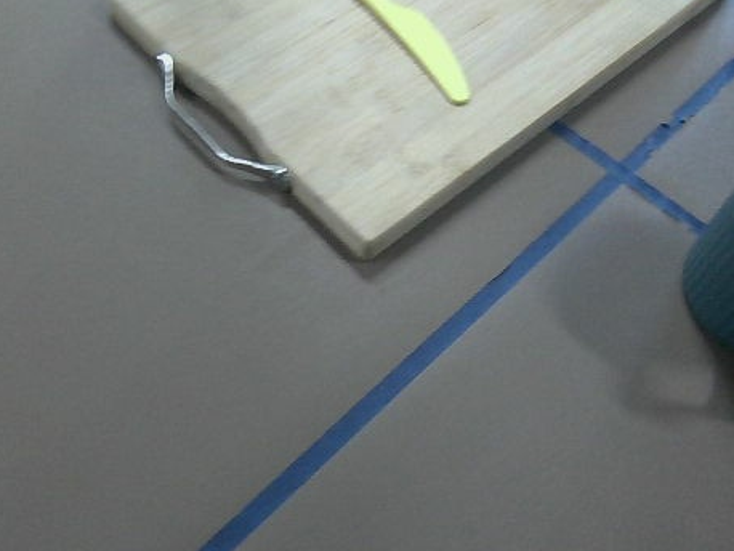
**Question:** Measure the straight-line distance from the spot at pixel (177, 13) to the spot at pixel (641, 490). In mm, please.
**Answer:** approx. 358 millimeters

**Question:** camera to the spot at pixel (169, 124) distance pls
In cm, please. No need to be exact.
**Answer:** approx. 41 centimeters

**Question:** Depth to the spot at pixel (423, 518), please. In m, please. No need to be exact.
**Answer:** approx. 0.32 meters

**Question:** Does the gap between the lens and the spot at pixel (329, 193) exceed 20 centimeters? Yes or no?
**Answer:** yes

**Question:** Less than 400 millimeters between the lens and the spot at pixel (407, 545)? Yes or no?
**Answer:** yes

